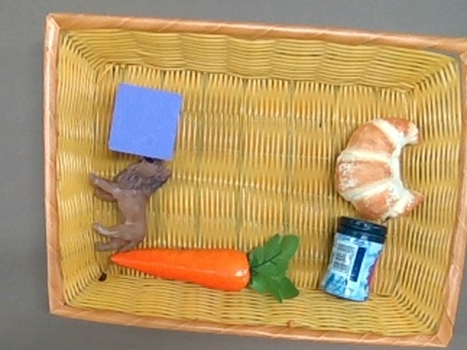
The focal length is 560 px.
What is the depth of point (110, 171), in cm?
57.8
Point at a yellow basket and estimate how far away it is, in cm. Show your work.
Position in the image: (58, 161)
Opposite edges: (245, 334), (264, 27)
Span in pixels = √((264 - 245)² + (334 - 27)²) = 308 px
Actual span ≈ 28.4 cm
Depth = focal length · actual span / span in pixels = 560 · 28.4 / 308 = 51.6 cm
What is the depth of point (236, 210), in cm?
58.4
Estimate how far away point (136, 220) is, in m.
0.562
